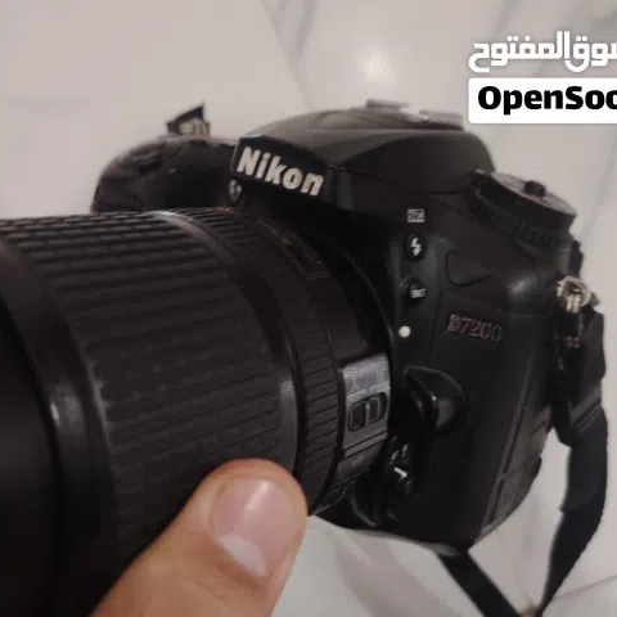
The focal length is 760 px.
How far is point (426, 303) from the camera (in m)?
0.179
